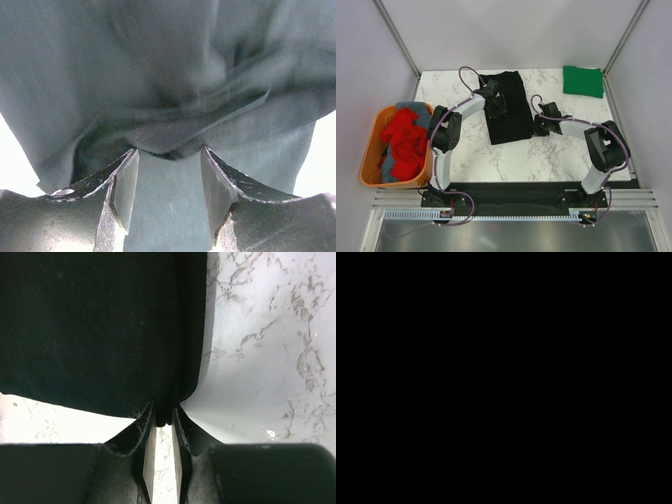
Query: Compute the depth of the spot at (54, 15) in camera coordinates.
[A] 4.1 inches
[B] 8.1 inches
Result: [A]
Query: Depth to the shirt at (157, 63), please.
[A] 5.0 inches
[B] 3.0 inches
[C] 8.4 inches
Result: [A]
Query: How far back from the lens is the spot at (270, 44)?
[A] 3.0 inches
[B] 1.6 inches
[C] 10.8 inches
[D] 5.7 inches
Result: [D]
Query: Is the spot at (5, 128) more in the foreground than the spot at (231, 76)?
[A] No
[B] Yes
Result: [B]
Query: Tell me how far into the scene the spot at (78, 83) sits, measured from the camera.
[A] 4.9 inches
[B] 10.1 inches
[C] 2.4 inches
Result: [A]
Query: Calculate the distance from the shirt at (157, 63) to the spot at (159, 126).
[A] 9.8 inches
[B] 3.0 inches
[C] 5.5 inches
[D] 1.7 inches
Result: [D]
